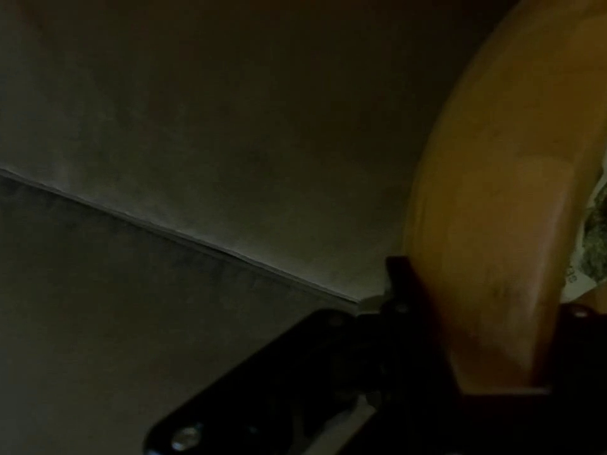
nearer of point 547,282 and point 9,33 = Point 547,282.
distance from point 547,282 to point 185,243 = 0.326m.
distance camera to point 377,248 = 0.390m.
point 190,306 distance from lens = 0.408m.
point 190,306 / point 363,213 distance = 0.169m.
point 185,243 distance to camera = 0.390m.
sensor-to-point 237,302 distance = 0.413m.
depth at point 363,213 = 0.373m.
